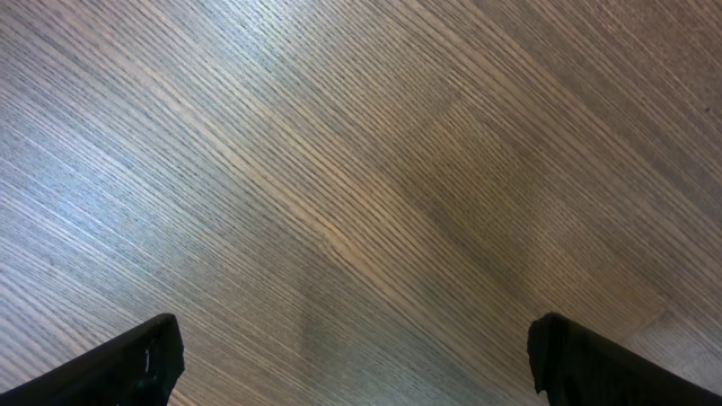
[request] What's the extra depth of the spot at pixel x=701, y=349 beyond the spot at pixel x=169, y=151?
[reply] 1 inch
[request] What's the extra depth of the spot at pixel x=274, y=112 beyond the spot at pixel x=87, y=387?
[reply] 4 inches
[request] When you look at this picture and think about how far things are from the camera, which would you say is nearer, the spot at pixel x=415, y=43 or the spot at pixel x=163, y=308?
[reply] the spot at pixel x=415, y=43
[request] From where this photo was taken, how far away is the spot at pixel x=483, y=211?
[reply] 7 inches
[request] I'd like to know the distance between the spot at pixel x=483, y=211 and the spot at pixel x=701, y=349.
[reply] 6 inches
